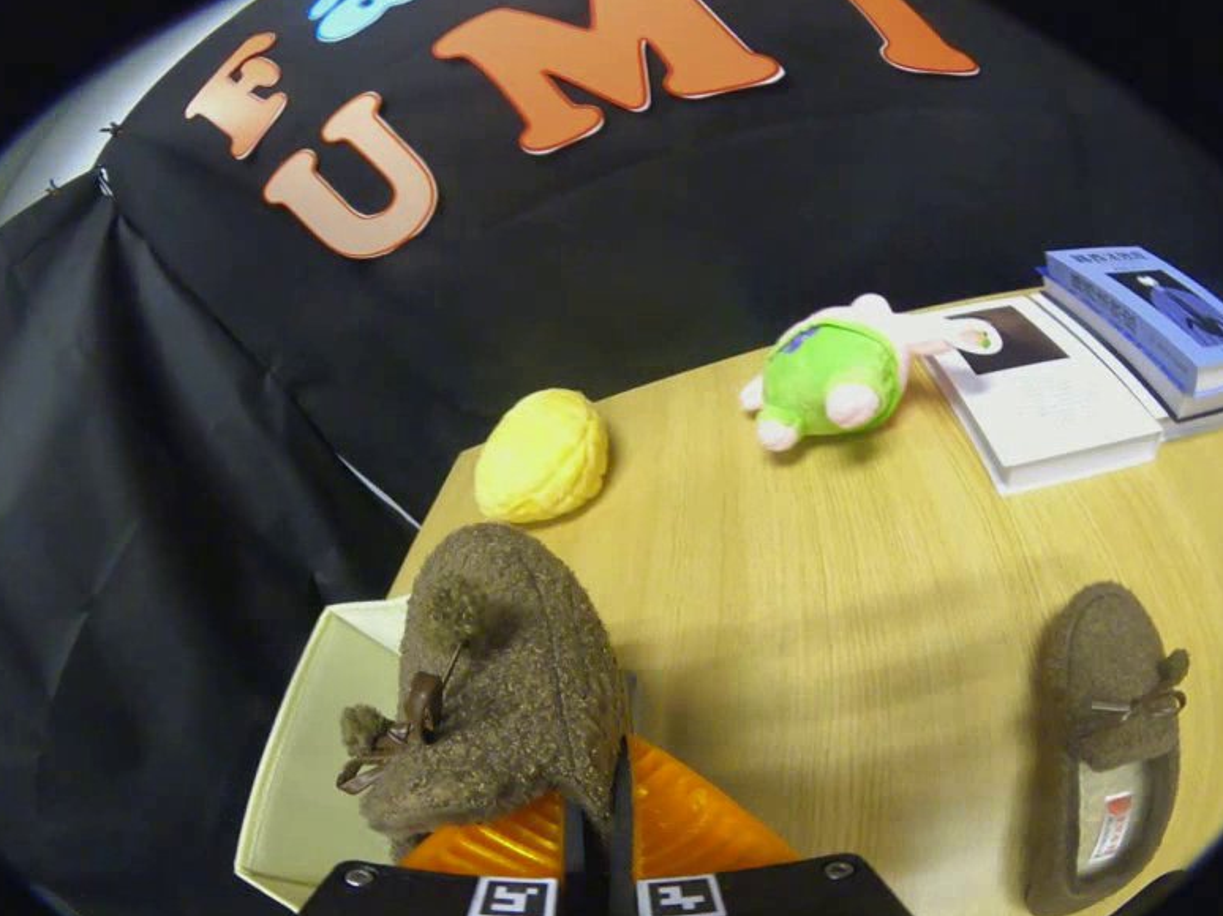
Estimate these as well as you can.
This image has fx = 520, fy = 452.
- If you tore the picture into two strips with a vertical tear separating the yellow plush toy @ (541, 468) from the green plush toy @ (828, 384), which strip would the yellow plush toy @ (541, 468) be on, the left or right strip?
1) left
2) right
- 1
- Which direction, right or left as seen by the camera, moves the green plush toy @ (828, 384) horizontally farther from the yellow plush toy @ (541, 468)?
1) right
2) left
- 1
